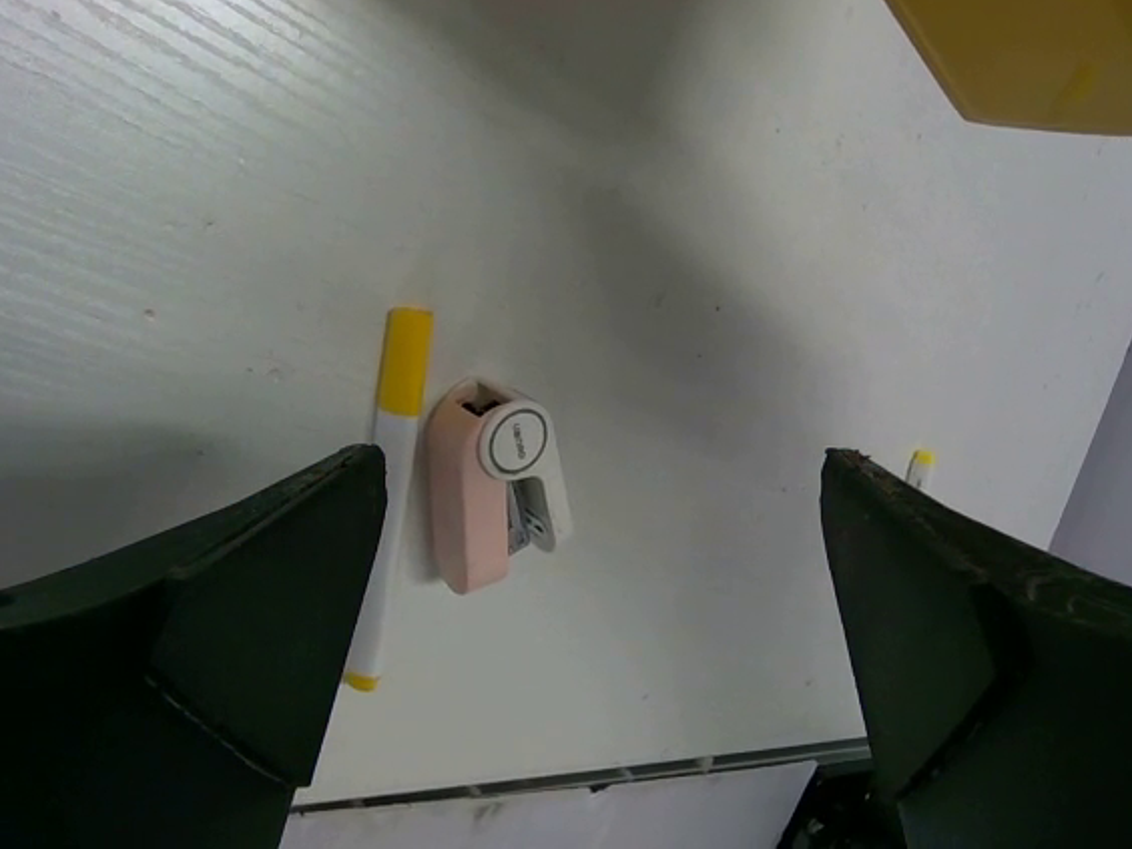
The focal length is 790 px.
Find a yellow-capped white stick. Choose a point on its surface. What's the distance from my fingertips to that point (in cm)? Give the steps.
Where the fingertips would meet: at (598, 463), depth ≈ 14.9 cm
Yellow-capped white stick: at (408, 338), depth ≈ 23.1 cm
Ahead = object depth - fingertip depth = 23.1 - 14.9 = 8.2 cm
Right of the fingertips ≈ -5.9 cm
Down from the fingertips ≈ -2.7 cm
Straight-line distance = √(ahead² + right² + down²) = √(8.2² + (-5.9)² + (-2.7)²) = 10.5 cm
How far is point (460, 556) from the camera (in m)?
0.25
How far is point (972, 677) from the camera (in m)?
0.08
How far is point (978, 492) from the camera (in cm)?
59.3
